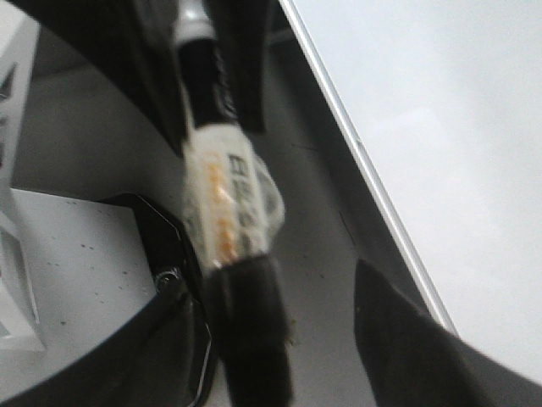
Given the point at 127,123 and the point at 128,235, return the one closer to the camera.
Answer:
the point at 128,235
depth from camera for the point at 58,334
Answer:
53.7cm
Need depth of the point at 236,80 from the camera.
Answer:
11.4cm
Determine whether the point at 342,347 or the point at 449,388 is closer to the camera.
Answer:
the point at 449,388
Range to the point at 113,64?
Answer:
10.2cm
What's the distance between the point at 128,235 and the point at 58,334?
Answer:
31.7cm
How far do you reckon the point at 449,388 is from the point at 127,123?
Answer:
123.6cm
